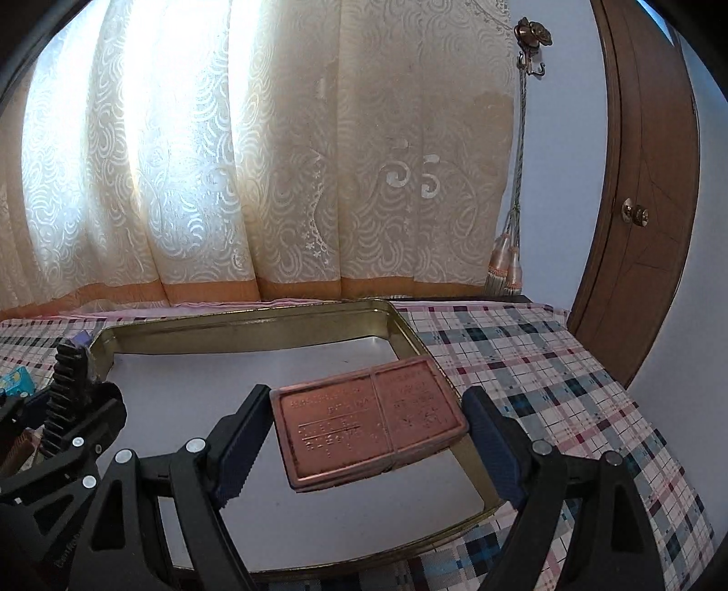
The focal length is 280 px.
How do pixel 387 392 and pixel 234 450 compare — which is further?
pixel 387 392

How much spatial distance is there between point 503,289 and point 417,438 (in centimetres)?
38.1

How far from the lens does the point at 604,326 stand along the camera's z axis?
0.56m

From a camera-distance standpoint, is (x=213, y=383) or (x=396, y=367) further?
(x=213, y=383)

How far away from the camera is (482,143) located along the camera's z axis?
26.0 cm

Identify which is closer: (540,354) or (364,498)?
(364,498)

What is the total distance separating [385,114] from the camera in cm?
23.1

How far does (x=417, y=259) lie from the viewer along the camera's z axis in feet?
1.12

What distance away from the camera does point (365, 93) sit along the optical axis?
0.22m

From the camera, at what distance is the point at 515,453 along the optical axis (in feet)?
0.22

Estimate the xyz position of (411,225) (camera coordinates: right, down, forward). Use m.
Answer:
(0.051, -0.101, 0.310)

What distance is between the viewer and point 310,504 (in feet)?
0.42

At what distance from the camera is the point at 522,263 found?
16.84 inches

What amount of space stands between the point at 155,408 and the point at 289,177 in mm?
256

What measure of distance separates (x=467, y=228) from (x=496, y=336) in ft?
0.45

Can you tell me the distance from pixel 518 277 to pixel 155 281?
0.55m

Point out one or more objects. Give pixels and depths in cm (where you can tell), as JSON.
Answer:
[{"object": "ribbed block", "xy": [68, 372]}, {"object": "flat copper-coloured tin", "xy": [367, 420], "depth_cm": 10.1}, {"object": "plaid bedspread", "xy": [545, 363], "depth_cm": 25.7}, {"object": "tray", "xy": [255, 318], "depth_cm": 23.3}, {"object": "wooden door", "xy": [655, 182]}]

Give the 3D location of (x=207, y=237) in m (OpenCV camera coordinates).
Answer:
(-0.183, -0.086, 0.275)
